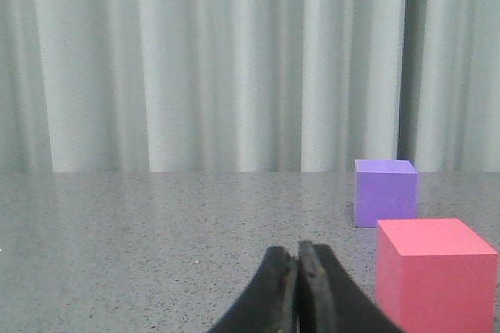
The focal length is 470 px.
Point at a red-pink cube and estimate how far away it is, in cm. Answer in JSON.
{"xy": [435, 282], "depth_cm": 28.8}
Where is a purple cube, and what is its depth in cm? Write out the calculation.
Pixel: (386, 183)
Opposite edges: (356, 193), (415, 193)
Size in the image = 415 − 356 = 59 px
Physical size ≈ 6.0 cm
Depth = focal length × physical size / size in the image = 470 × 6.0 / 59 = 47.8 cm
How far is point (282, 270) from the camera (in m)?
0.10
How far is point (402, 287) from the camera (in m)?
0.29
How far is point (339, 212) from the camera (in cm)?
53.8
